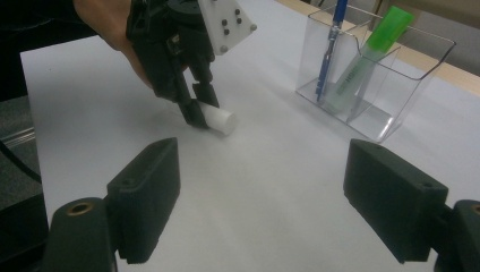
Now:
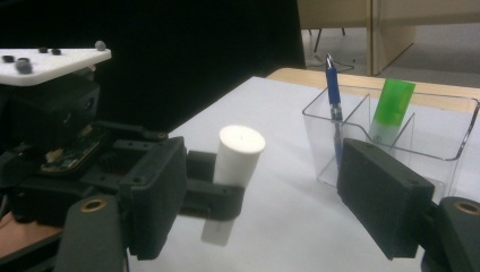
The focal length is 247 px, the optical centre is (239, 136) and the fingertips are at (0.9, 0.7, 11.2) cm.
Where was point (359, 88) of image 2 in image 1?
[362, 13]
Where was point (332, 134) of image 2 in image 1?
[324, 51]
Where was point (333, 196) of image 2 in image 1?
[305, 107]
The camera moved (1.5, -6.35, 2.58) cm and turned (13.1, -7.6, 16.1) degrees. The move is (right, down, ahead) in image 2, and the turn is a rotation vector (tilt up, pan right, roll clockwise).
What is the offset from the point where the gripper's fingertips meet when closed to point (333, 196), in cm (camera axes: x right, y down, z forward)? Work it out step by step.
In image 1: (305, 107)
Lens distortion: small
Corrected for the turn = (305, 107) rotated by (-13.1, 7.6, -16.1) degrees = (337, 140)
Disparity in y = 140 - 196 = -56 px
Pixels from centre = 140 - 136 = 4 px
Depth = (focal length × move down - pixels from centre × move ahead) / disparity = (247 × (-6.35) - 4 × 2.58) / (-56) = (-1568.45 - 10.32) / (-56) = -1578.77 / (-56) = 28.2 cm
Right of the camera = (x - centre x) × depth / focal length = (333 - 239) × 28.2 / 247 = 10.7 cm
Down from the camera = (y - centre y) × depth / focal length = (196 - 136) × 28.2 / 247 = 6.9 cm
Offset = (right, down, depth) - fingertips = (10.7, 6.9, 28.2) - (0.9, 0.7, 11.2) = (9.8, 6.2, 17.0) cm
Between the fingers? no
